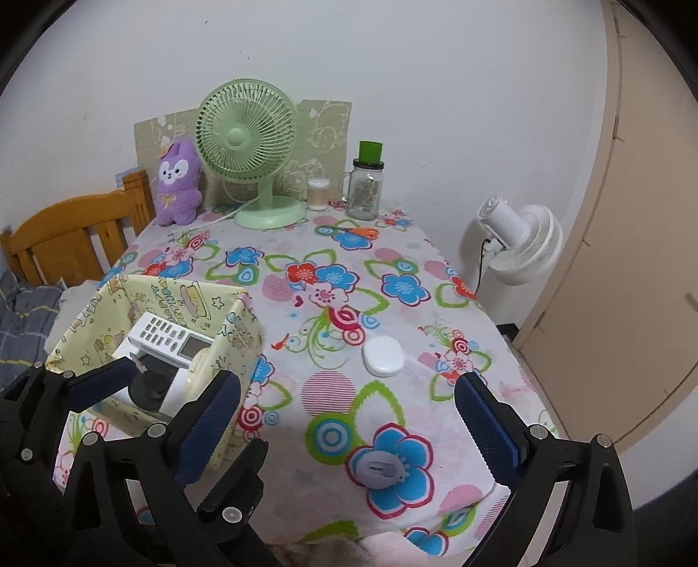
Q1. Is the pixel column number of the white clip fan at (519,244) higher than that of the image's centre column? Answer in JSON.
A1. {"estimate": "yes"}

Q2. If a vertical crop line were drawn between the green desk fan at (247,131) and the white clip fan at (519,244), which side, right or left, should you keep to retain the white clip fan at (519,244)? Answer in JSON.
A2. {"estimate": "right"}

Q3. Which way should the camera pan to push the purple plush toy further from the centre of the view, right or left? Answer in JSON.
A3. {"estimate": "right"}

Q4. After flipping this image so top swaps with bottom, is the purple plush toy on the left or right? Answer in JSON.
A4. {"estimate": "left"}

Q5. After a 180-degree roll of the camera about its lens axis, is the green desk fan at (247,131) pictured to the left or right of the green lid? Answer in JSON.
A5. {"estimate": "right"}

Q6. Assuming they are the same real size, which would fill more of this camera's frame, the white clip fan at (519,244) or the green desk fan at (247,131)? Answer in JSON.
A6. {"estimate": "the green desk fan"}

